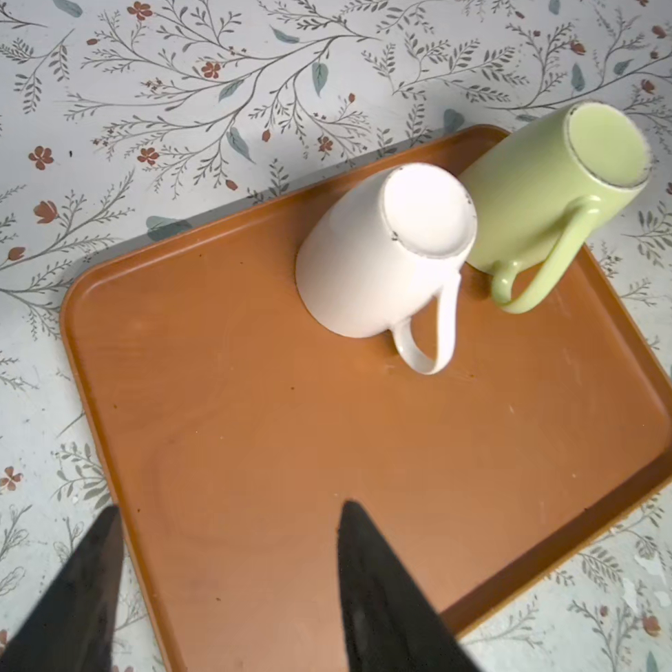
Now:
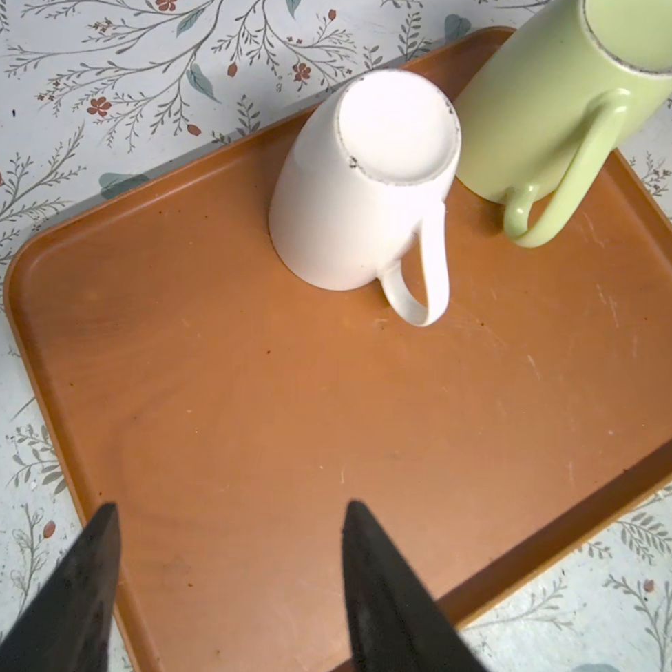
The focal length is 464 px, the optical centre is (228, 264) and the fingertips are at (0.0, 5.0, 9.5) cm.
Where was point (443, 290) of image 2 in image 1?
[449, 347]
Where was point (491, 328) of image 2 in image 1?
[479, 380]
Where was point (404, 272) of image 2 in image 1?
[413, 328]
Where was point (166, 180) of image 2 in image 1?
[209, 228]
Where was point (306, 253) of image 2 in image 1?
[331, 303]
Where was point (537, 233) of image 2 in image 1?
[521, 302]
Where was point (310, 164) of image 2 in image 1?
[345, 230]
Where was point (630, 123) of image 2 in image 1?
[599, 222]
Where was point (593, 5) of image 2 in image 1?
[575, 129]
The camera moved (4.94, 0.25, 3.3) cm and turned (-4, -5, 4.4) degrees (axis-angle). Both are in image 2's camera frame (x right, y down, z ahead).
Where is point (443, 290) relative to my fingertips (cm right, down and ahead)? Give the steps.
In image 1: (449, 347)
Lens distortion: small
Corrected for the turn = (449, 347) rotated by (4, 5, -4.4) degrees = (503, 298)
Parallax in x = 503 - 443 = 60 px
Pixels from centre = 503 - 228 = 275 px
Depth = (focal length · move right - pixels from centre · move ahead) / parallax = (464 · 4.94 - 275 · 3.3) / 60 = (2292.16 - 907.5) / 60 = 1384.66 / 60 = 23.1 cm
Right of the camera = (x - centre x) · depth / focal length = (443 - 228) · 23.1 / 464 = 10.7 cm
Down from the camera = (y - centre y) · depth / focal length = (290 - 264) · 23.1 / 464 = 1.3 cm
From the fingertips = (right, down, depth) - fingertips = (10.7, 1.3, 23.1) - (0.0, 5.0, 9.5) = (10.7, -3.7, 13.6) cm
Is that point where the fingertips would close? no
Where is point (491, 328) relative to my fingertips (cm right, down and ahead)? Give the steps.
In image 1: (479, 380)
Lens distortion: small
Corrected for the turn = (479, 380) rotated by (4, 5, -4.4) degrees = (537, 330)
Parallax in x = 537 - 491 = 46 px
Pixels from centre = 537 - 228 = 309 px
Depth = (focal length · move right - pixels from centre · move ahead) / parallax = (464 · 4.94 - 309 · 3.3) / 46 = (2292.16 - 1019.7) / 46 = 1272.46 / 46 = 27.7 cm
Right of the camera ≈ 15.7 cm
Down from the camera ≈ 3.6 cm
From the fingertips = (right, down, depth) - fingertips = (15.7, 3.6, 27.7) - (0.0, 5.0, 9.5) = (15.7, -1.4, 18.2) cm
Is that point where the fingertips would close? no
